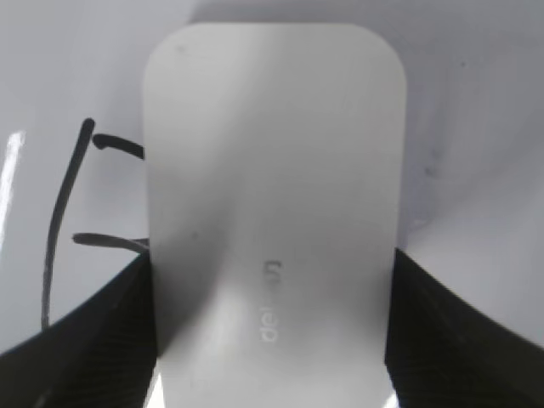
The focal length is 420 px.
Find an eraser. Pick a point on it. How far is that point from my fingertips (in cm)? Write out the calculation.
Where the fingertips would meet: at (269, 275), depth ~ 12.1 cm
Eraser: at (272, 212), depth ~ 9.6 cm
Ahead = object depth - fingertip depth = 9.6 - 12.1 = -2.5 cm
Right of the fingertips ~ 0.1 cm
Down from the fingertips ~ -2.0 cm
Total distance = sqrt(ahead**2 + right**2 + down**2) = sqrt((-2.5)**2 + 0.1**2 + (-2.0)**2) = 3.2 cm
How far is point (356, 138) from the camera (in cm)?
9.3
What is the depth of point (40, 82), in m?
0.133
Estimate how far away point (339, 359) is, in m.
0.106
